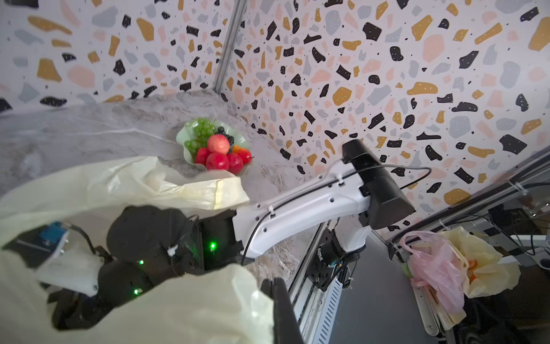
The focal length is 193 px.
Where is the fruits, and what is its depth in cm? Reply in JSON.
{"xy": [218, 143], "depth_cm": 51.9}
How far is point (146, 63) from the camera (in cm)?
59.6
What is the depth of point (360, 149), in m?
0.259
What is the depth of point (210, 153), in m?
0.551
